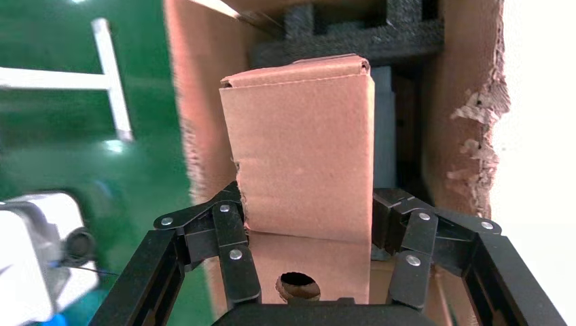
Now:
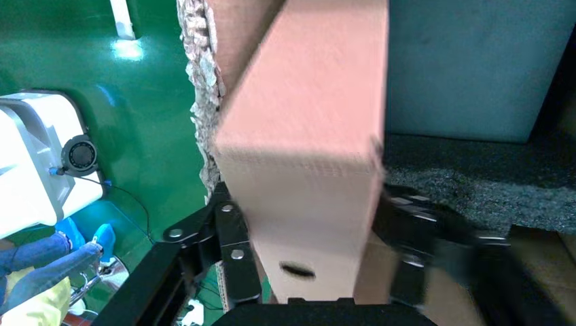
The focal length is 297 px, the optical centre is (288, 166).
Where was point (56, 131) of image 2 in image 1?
[57, 226]
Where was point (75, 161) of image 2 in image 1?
[73, 252]
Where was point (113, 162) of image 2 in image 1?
[108, 250]
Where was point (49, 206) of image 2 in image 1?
[45, 298]
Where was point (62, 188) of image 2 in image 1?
[58, 281]
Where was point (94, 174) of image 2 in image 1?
[90, 263]
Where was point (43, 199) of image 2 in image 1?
[40, 292]
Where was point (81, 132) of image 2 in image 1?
[80, 225]
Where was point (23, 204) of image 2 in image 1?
[19, 300]
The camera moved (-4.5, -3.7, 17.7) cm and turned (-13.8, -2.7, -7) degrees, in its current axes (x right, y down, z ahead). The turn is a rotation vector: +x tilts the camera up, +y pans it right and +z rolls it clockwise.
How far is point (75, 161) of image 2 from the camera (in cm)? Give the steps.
Same point in image 1: (73, 252)
Lens distortion: small
Without the rotation = (73, 252) rotated by (13.8, 2.7, 7) degrees = (95, 153)
Parallax in x = 95 - 75 = 20 px
Pixels from centre = 95 - 288 = -193 px
Depth = (focal length × move right - pixels from centre × move ahead) / parallax = (297 × (-4.5) - (-193) × 17.7) / 20 = (-1336.5 - (-3416.1)) / 20 = 2079.6 / 20 = 104.0 cm
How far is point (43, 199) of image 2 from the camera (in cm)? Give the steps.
Same point in image 1: (40, 292)
Lens distortion: small
Without the rotation = (40, 292) rotated by (13.8, 2.7, 7) degrees = (68, 184)
Parallax in x = 68 - 43 = 25 px
Pixels from centre = 68 - 288 = -220 px
Depth = (focal length × move right - pixels from centre × move ahead) / parallax = (297 × (-4.5) - (-220) × 17.7) / 25 = (-1336.5 - (-3894)) / 25 = 2557.5 / 25 = 102.3 cm
